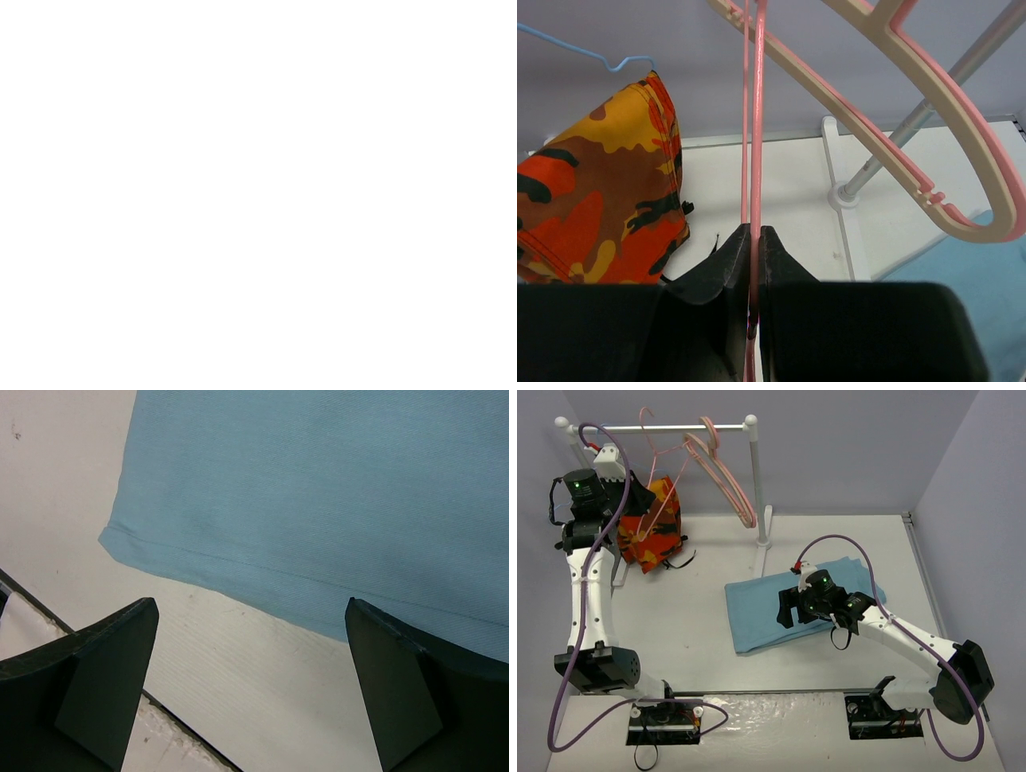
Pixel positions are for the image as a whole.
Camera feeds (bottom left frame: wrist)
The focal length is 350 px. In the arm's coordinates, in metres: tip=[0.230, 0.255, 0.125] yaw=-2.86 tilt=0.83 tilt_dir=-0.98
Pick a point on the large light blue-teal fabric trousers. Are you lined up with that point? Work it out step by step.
Large light blue-teal fabric trousers: at (341, 461)
Spot straight below the gripper: (304, 572)
Offset right in the image ≈ 0.027 m
Offset up in the image ≈ 0.081 m
Image right, in the arm's axes = (cos(yaw), sin(yaw)) = (cos(-2.86), sin(-2.86)) = (-0.961, -0.278)
Image up, in the arm's axes = (-sin(yaw), cos(yaw)) = (0.278, -0.961)
Move = offset right × image right + offset up × image up = 0.027 × (-0.961, -0.278) + 0.081 × (0.278, -0.961) = (-0.003, -0.085) m
Target = tip + move = (0.230, 0.255) + (-0.003, -0.085) = (0.227, 0.170) m
Length of the move = √((-0.003)² + (-0.085)²) = 0.085 m
Lined up (within 0.02 m)? 0.085 ≥ 0.02, so no
